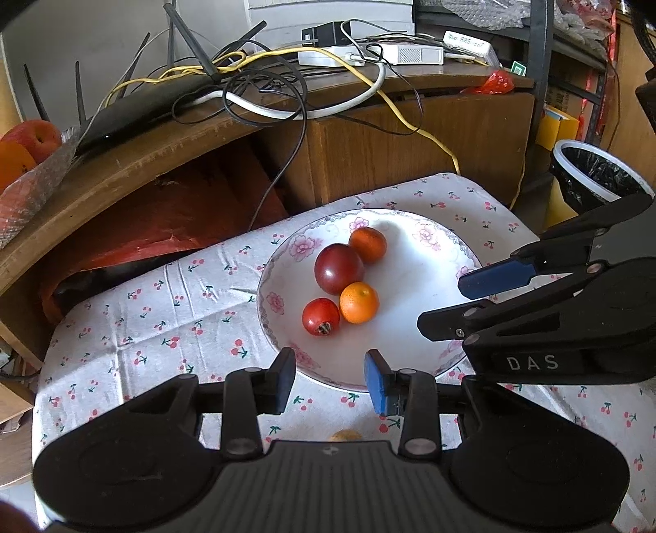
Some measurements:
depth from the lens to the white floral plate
Roughly 267 millimetres.
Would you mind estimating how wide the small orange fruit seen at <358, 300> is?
It's about 29 millimetres across.
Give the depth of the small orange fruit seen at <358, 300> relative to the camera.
Looks like 218 millimetres.
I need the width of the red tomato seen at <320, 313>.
It measures about 28 millimetres.
